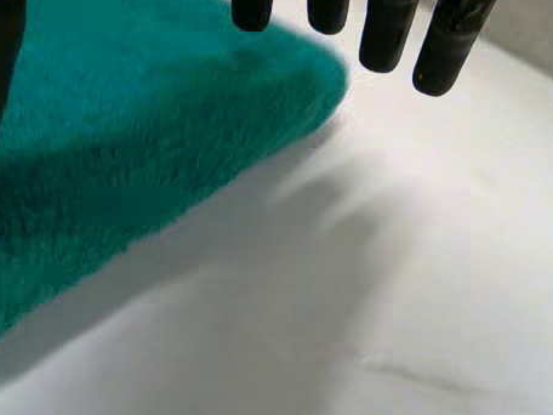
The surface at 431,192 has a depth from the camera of 253 mm.
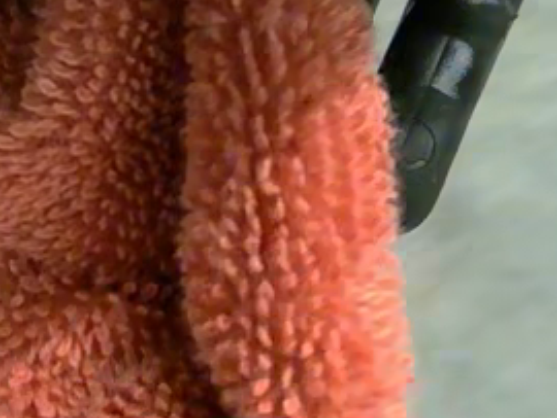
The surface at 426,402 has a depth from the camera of 529 mm.
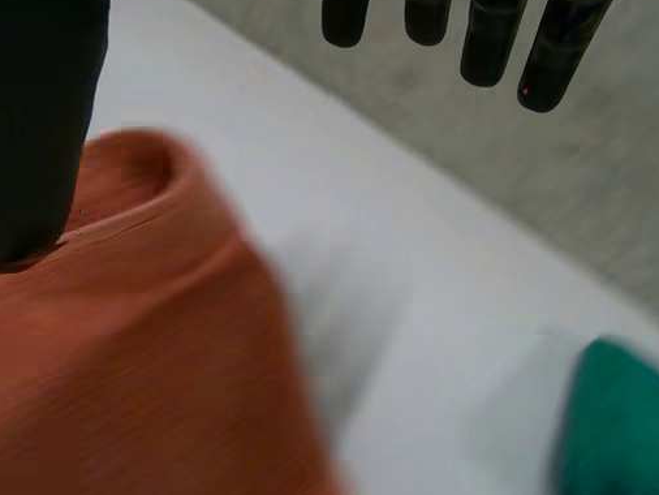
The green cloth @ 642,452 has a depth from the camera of 270 mm.
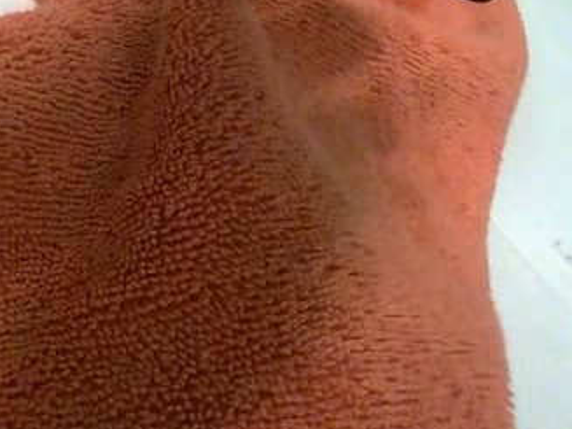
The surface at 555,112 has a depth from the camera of 347 mm.
